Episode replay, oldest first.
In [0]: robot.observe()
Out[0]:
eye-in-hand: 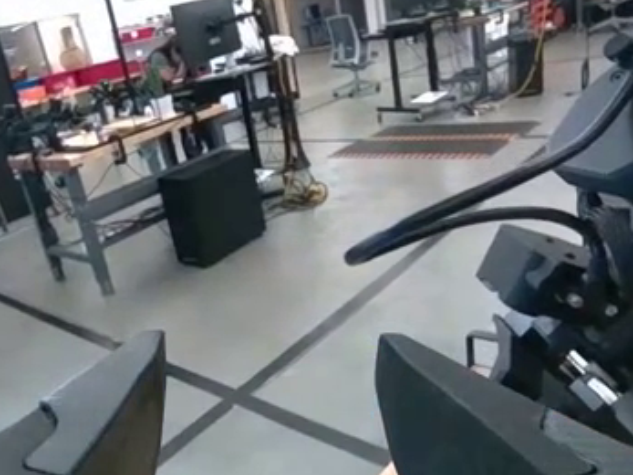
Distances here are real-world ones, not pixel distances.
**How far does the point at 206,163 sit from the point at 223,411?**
Best guess: 5.6 feet.

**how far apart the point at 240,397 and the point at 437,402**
Approximately 7.2 feet.

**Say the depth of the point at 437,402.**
The point at 437,402 sits about 0.3 feet away.

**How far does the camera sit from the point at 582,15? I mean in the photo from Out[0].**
Close to 18.2 feet.

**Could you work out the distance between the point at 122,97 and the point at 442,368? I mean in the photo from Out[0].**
approx 13.3 feet

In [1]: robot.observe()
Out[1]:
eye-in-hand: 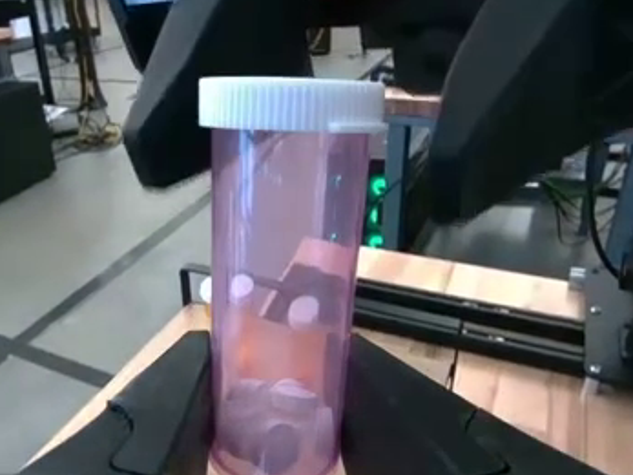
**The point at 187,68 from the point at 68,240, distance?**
Best guess: 9.0 feet.

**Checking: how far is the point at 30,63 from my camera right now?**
Roughly 13.6 feet.

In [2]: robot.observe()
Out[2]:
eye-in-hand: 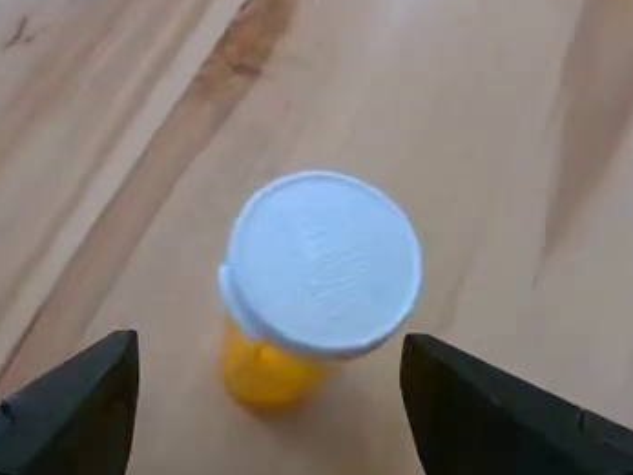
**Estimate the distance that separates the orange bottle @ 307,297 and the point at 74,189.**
Roughly 0.3 feet.

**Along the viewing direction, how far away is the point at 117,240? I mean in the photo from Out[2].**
Approximately 0.5 feet.

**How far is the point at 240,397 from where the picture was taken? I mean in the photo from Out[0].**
Estimated at 7.2 feet.

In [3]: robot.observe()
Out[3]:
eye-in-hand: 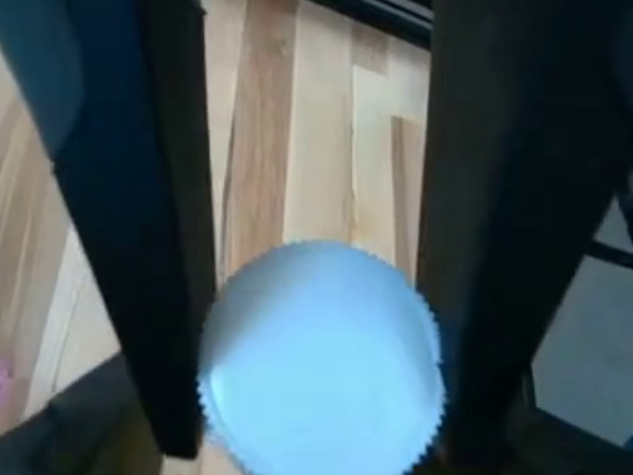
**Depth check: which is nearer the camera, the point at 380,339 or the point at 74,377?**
It's the point at 380,339.

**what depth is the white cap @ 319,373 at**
Roughly 0.2 feet.

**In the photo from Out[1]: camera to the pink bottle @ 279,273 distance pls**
Somewhere near 0.3 feet.

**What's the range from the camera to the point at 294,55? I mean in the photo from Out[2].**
Somewhere near 0.6 feet.

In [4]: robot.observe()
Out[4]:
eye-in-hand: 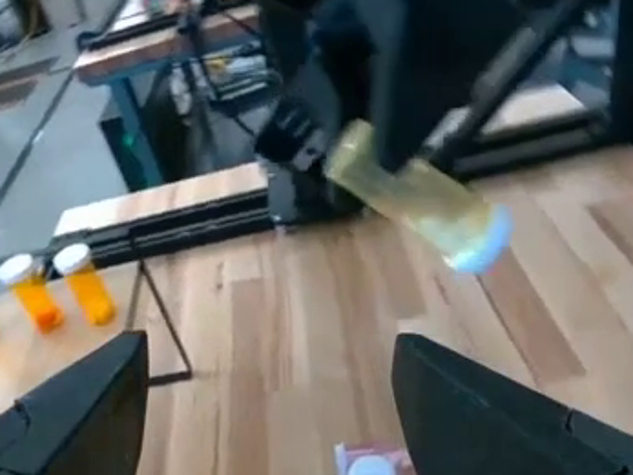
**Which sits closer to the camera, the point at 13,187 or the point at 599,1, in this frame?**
the point at 599,1

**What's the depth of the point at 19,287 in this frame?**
Roughly 1.4 feet from the viewpoint.

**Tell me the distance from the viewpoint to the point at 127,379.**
Maybe 0.3 feet.

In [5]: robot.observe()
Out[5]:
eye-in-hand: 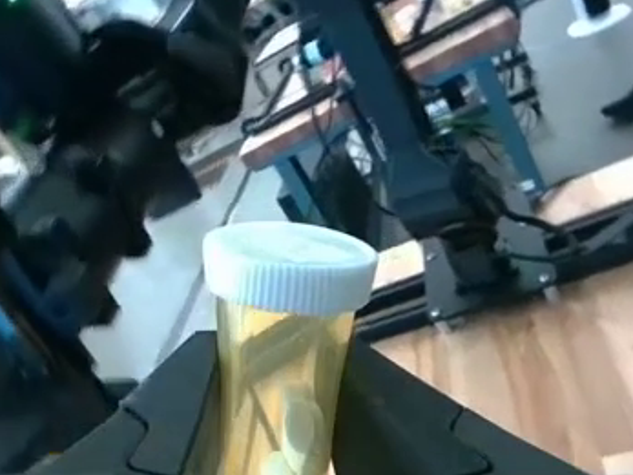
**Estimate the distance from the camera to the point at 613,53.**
Roughly 9.3 feet.

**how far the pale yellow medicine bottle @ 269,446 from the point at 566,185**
Looks like 2.3 feet.

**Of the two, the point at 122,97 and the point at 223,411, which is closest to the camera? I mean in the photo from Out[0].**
Pretty sure it's the point at 223,411.

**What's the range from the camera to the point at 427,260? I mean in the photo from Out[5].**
I'd estimate 2.3 feet.

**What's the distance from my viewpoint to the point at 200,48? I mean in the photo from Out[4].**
It's roughly 5.4 feet from the lens.

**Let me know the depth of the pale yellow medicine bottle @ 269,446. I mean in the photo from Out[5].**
Close to 0.3 feet.

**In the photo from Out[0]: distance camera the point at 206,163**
11.2 feet.

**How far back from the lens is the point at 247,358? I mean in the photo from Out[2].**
I'd say 0.4 feet.

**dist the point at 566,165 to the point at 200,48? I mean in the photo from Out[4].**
About 3.9 feet, straight-line.

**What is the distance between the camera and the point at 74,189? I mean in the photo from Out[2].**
Close to 0.5 feet.

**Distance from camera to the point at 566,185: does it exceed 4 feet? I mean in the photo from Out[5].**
No.

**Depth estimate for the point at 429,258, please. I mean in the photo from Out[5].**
Depth: 2.3 feet.

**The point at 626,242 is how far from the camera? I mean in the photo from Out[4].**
Its depth is about 2.0 feet.

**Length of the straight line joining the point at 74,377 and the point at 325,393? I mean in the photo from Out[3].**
approx 0.8 feet

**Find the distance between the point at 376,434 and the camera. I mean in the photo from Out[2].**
Maybe 0.4 feet.

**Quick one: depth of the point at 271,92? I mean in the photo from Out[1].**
Roughly 0.3 feet from the viewpoint.

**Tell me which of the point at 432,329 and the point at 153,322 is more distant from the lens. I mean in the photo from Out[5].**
That's the point at 153,322.

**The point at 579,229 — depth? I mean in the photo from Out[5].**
The point at 579,229 sits about 2.1 feet away.

